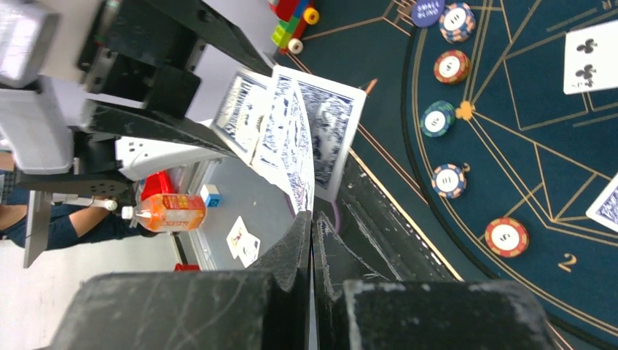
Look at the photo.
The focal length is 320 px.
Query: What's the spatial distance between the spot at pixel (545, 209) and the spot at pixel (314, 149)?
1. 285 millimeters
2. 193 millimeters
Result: 1
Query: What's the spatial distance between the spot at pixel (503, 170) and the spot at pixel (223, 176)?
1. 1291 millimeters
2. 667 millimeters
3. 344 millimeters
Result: 2
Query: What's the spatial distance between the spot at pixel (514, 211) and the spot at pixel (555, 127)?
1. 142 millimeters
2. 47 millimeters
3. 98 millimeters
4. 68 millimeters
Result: 3
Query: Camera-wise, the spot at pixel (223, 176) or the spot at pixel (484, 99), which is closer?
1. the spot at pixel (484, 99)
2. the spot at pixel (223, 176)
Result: 1
